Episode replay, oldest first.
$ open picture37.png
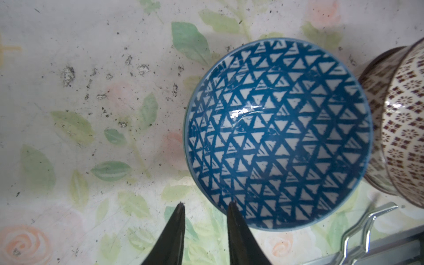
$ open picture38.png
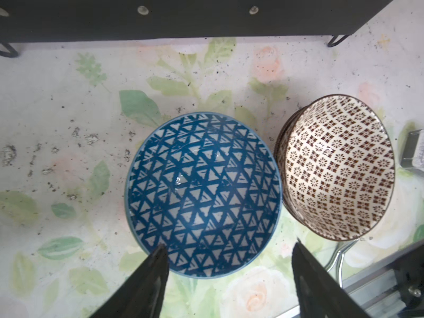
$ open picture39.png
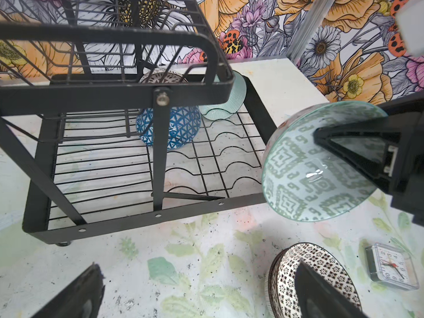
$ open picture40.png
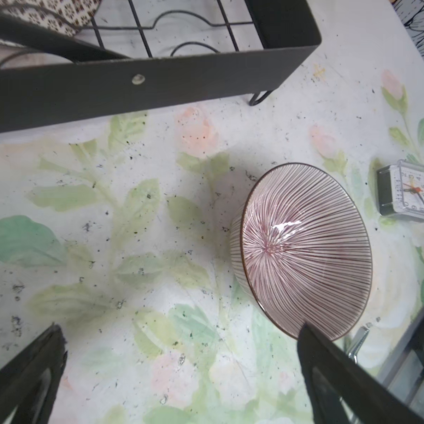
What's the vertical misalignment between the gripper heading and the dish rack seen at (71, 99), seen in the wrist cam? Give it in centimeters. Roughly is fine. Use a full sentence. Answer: On the wrist cam picture, the dish rack seen at (71, 99) is away from where the fingers aim, vertically, by 8 cm up.
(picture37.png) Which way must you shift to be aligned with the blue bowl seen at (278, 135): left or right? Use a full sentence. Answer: Measured against the claw, the blue bowl seen at (278, 135) lies right.
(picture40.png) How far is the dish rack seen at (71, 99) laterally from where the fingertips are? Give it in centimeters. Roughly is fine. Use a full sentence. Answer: The sideways correction needed to align the end effector with the dish rack seen at (71, 99) is 6 cm to the left.
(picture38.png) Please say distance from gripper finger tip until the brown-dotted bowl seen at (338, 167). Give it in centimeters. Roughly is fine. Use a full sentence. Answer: The distance separating the brown-dotted bowl seen at (338, 167) from the fingertips is 17 cm.
